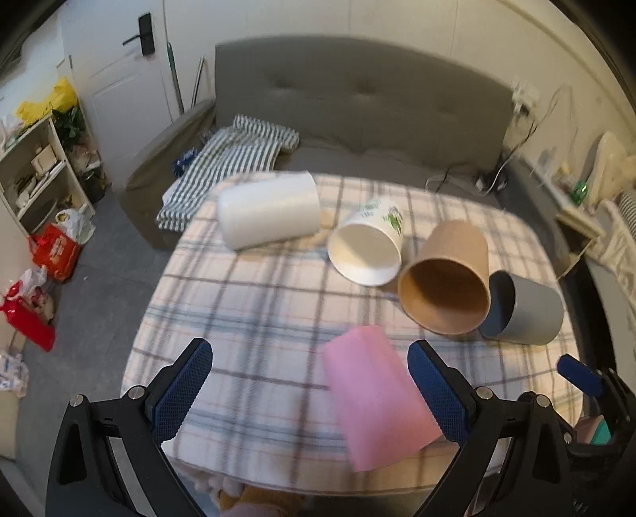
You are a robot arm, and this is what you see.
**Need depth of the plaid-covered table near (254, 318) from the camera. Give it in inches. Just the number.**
9

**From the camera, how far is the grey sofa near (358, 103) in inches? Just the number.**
27

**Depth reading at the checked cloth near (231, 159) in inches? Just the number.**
26

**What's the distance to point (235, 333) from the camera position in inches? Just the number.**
8

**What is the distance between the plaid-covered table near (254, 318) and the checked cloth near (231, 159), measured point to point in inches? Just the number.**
24

